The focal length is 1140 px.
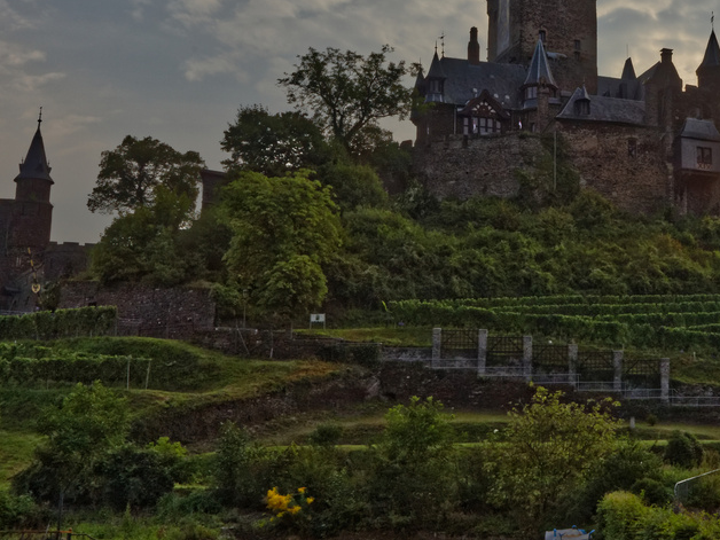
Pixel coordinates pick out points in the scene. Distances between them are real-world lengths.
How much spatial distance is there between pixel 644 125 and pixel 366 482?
46261mm

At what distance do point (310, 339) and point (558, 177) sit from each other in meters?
26.7

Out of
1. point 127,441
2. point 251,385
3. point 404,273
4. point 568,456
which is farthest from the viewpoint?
point 404,273

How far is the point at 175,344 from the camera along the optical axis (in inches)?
1551

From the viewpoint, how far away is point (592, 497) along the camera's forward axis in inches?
819

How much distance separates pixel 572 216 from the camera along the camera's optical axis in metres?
60.7

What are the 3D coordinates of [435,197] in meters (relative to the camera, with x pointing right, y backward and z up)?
(4.13, -62.41, 3.92)

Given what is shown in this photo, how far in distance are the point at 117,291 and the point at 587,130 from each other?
29.0 meters

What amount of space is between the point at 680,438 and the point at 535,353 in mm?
11094

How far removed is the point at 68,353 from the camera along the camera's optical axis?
37.2 m

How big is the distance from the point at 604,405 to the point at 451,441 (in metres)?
10.3

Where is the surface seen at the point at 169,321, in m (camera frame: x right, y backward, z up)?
(-6.66, -43.54, -1.78)

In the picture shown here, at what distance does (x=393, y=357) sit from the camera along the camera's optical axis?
1529 inches

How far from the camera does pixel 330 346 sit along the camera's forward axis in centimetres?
3973

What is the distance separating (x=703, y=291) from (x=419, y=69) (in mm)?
21628

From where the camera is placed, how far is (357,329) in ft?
146

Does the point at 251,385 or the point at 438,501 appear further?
the point at 251,385

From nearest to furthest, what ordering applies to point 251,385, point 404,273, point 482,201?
point 251,385
point 404,273
point 482,201

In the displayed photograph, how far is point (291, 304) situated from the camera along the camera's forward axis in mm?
43846

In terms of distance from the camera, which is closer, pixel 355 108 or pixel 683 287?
pixel 683 287

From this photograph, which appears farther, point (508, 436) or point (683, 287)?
point (683, 287)

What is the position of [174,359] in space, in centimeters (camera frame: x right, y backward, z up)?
(-558, -3779, -272)

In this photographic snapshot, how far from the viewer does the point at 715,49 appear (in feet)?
232
